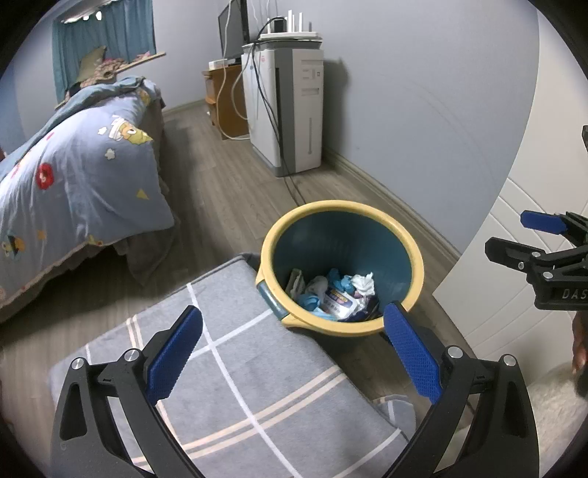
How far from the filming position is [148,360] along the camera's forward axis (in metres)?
0.063

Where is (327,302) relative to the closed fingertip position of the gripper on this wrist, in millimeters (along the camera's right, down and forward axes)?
(78, 103, 382)

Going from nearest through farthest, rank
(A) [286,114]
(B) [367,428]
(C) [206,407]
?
(B) [367,428], (C) [206,407], (A) [286,114]

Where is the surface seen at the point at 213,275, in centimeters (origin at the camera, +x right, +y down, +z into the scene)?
(-13.5, 5.4, 35.6)

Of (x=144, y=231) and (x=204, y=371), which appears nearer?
(x=204, y=371)

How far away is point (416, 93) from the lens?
48.5cm

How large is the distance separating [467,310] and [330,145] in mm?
894

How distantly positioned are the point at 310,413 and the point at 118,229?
587mm

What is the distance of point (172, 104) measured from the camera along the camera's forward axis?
2.203 metres

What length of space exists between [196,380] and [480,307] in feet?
1.989

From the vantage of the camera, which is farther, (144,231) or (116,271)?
(116,271)

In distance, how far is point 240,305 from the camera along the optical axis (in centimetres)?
32.1

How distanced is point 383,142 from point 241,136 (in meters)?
1.016

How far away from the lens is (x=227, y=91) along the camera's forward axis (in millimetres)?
1117

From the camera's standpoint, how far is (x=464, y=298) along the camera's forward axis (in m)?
0.443

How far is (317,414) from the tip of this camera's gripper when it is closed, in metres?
0.195

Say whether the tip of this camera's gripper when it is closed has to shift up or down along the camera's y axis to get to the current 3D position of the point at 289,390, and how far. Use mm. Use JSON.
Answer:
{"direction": "down", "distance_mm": 148}

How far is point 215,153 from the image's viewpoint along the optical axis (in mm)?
1208

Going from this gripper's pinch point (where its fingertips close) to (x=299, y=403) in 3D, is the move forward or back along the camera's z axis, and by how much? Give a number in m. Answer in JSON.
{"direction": "forward", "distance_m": 0.096}

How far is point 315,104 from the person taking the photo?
0.804 m

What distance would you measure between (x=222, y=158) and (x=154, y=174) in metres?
0.753

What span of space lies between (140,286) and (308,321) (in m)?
0.619

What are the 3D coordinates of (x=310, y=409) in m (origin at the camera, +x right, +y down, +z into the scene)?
(0.020, 0.202, 0.221)

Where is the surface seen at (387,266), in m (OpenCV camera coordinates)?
(0.186, 0.048, 0.424)

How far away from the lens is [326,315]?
38.3cm

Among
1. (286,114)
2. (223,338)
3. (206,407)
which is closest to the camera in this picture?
(206,407)

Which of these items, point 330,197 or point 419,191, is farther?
point 330,197
